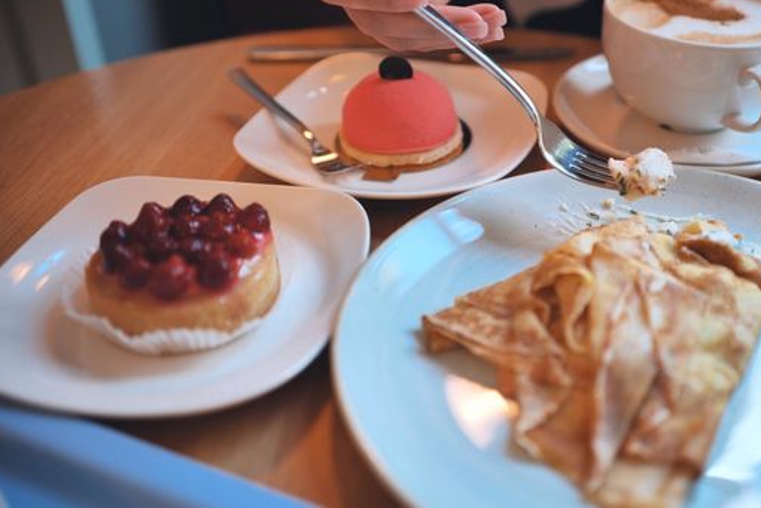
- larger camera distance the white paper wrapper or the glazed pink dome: The glazed pink dome.
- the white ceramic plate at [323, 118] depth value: 68.0 centimeters.
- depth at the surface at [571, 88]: 69.4 centimeters.
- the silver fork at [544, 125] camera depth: 60.8 centimeters.
